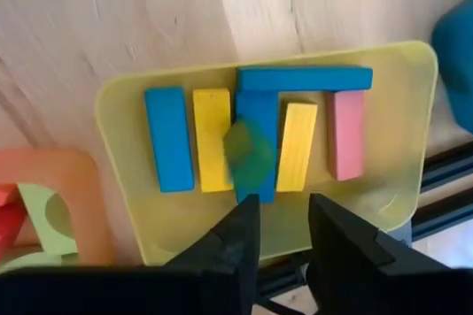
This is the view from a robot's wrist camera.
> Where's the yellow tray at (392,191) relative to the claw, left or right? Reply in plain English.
To grasp the yellow tray at (392,191), the jaws have to slide right.
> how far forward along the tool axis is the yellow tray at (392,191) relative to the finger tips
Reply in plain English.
Projected onto the approach axis, the distance from the fingertips to the yellow tray at (392,191) comes to 9.8 cm.
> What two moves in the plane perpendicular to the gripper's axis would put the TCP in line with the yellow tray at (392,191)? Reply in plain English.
Aligning the claw with the yellow tray at (392,191) in the end effector's frame takes 9.1 cm to the right and 4.4 cm down.
